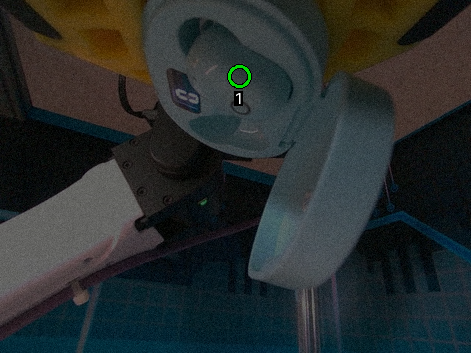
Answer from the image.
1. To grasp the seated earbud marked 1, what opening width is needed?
0.5 inches
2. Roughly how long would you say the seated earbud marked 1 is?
0.8 inches
